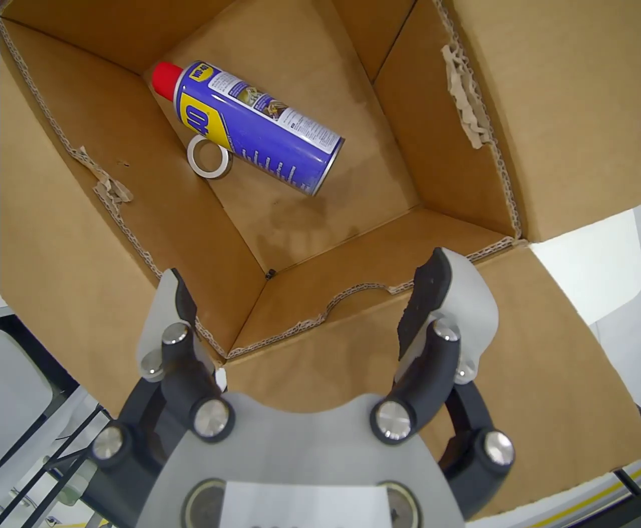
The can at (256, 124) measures 6.2 centimeters across.
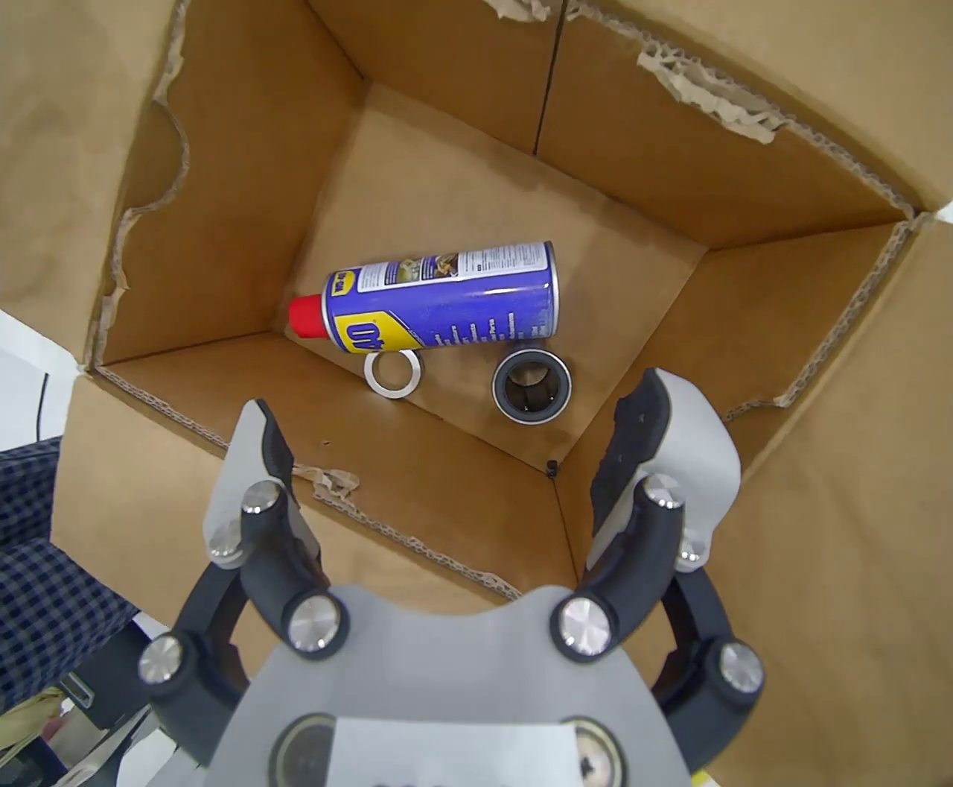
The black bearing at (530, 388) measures 5.1 centimeters across.
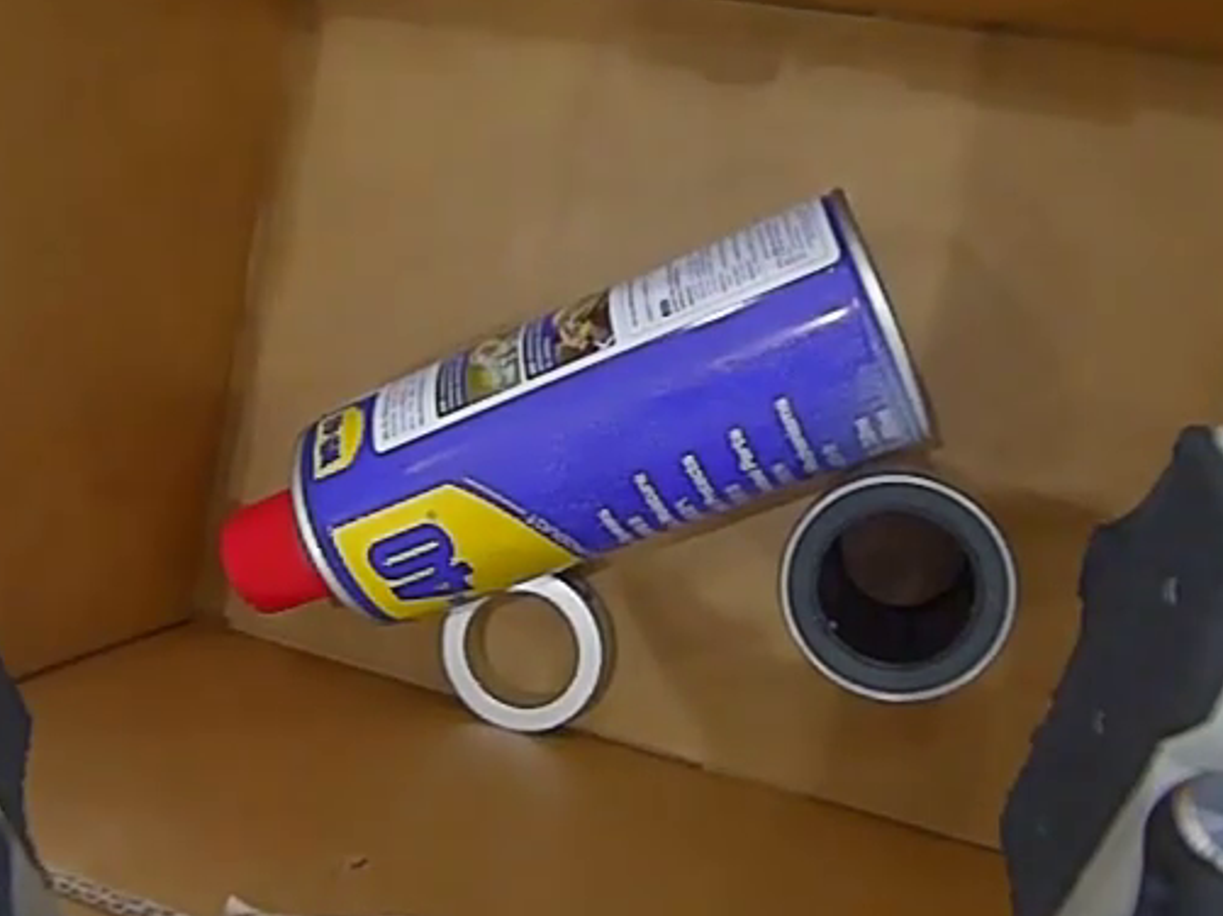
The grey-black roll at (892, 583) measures 5.2 centimeters across.
